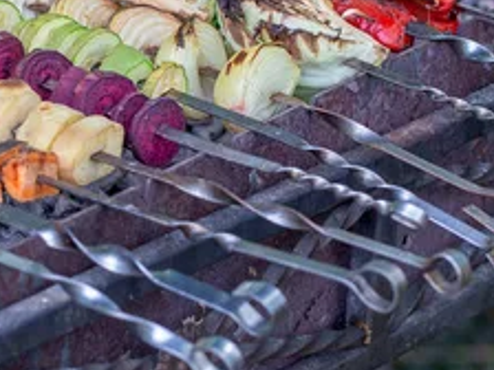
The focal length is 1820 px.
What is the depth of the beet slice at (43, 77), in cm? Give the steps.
Opposite edges: (61, 53), (34, 90)
True span ~ 7.6 cm
Apparent span = sqrt((61 - 34)**2 + (90 - 53)**2) = 46 px
Depth = focal length * true span / apparent span = 1820 * 7.6 / 46 = 300.7 cm
